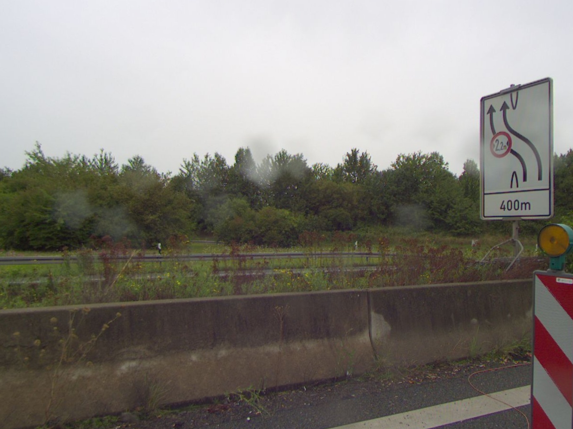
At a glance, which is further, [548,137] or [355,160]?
[355,160]

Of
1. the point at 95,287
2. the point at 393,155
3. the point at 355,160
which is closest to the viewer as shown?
the point at 95,287

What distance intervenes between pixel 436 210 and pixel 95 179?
4255 cm

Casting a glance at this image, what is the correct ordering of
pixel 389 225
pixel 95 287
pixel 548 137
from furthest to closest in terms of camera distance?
pixel 389 225
pixel 548 137
pixel 95 287

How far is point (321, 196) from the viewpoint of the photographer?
204ft

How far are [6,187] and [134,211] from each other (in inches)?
441

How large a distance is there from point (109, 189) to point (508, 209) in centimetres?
3024

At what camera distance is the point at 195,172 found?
2646 inches

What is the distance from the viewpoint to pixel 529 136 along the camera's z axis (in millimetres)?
7263

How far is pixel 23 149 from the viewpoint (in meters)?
35.5

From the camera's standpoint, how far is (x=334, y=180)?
62.6m

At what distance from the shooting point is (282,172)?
6218 centimetres

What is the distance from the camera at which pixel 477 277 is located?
6156 millimetres

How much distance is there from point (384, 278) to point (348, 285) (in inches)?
45.0

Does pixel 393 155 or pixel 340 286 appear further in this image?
pixel 393 155

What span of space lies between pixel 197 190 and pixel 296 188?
45.5ft

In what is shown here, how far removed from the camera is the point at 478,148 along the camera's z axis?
7883mm

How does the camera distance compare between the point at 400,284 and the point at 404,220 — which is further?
the point at 404,220

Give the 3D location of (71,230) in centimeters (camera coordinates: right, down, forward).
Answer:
(-1452, 106, 3139)

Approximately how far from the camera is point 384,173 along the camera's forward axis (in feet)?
208

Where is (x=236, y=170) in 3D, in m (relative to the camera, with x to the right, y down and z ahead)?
(-7.06, -5.81, 65.31)

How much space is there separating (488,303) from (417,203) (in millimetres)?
58714

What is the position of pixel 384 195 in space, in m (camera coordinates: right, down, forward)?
(12.79, -2.42, 61.79)
